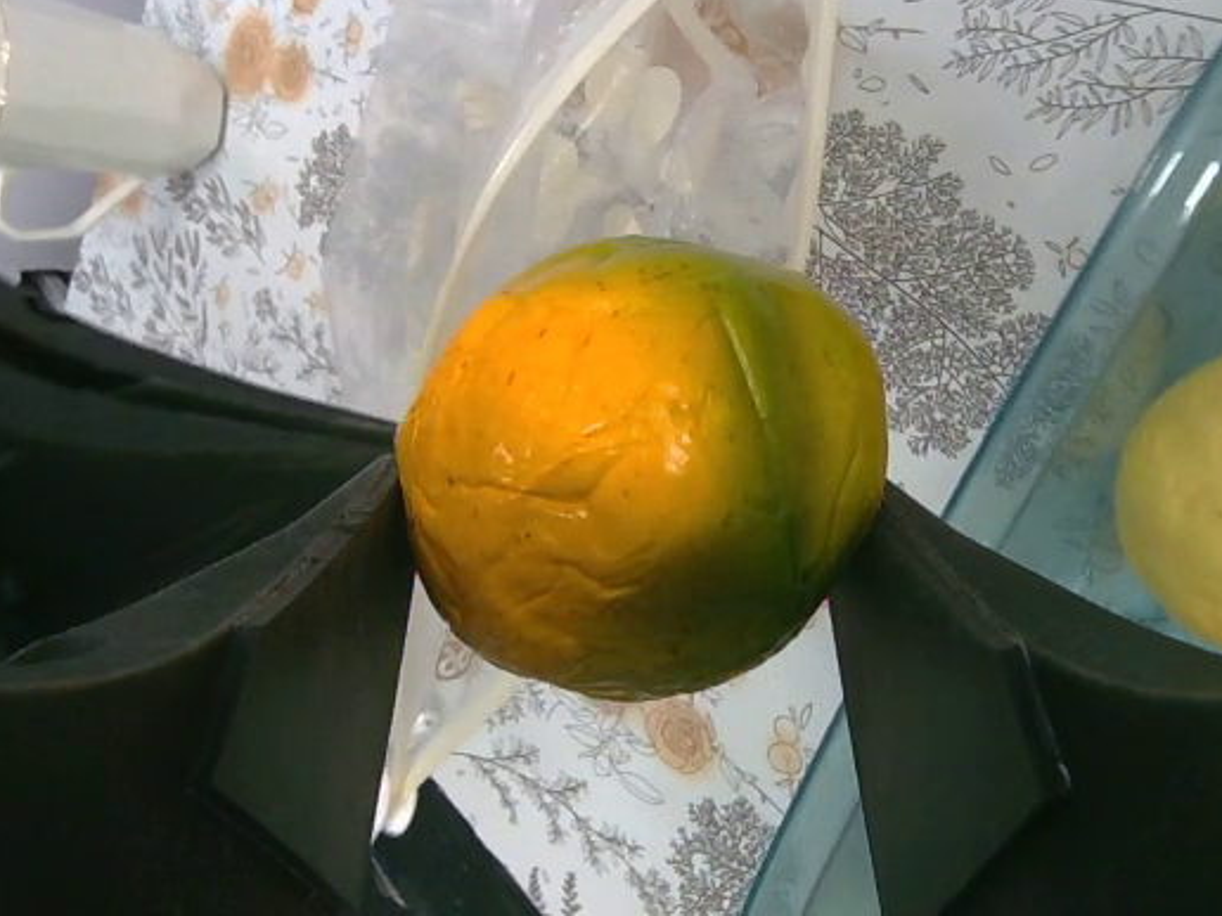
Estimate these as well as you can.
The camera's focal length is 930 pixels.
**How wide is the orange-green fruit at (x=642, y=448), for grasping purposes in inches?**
2.3 inches.

